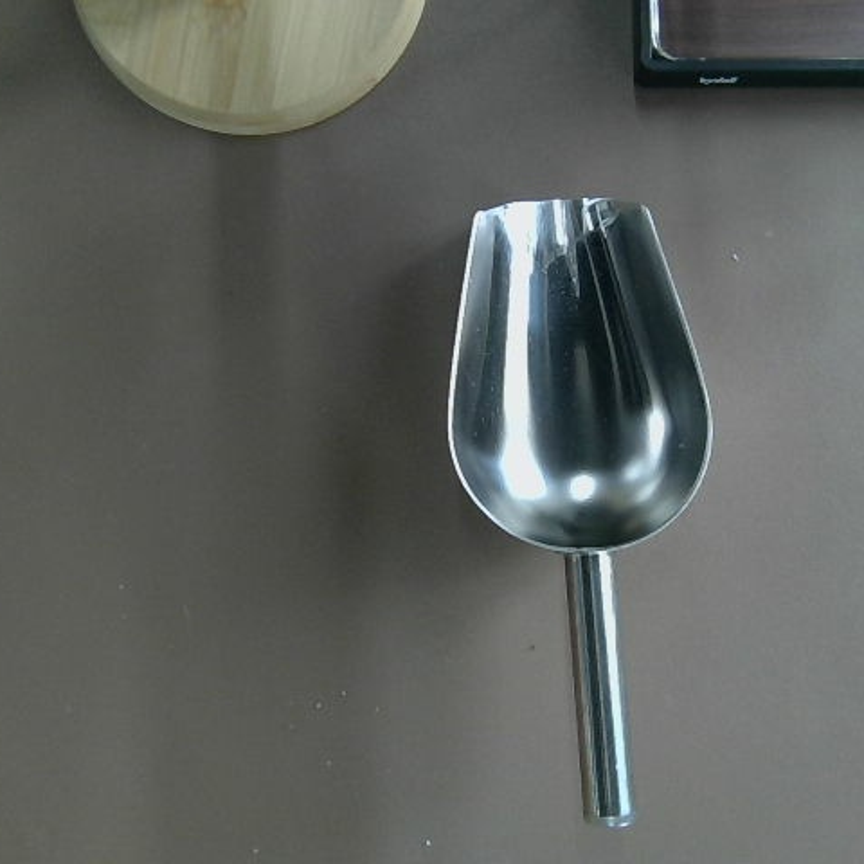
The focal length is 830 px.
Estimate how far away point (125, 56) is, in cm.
33.8
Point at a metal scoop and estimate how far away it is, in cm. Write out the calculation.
Pixel: (580, 398)
Endpoints: (580, 198), (580, 769)
Size in pixels = 769 − 198 = 571 px
Physical size ≈ 21.7 cm
Depth = focal length × physical size / size in pixels = 830 × 21.7 / 571 = 31.5 cm
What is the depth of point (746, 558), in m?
0.34
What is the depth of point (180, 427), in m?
0.34
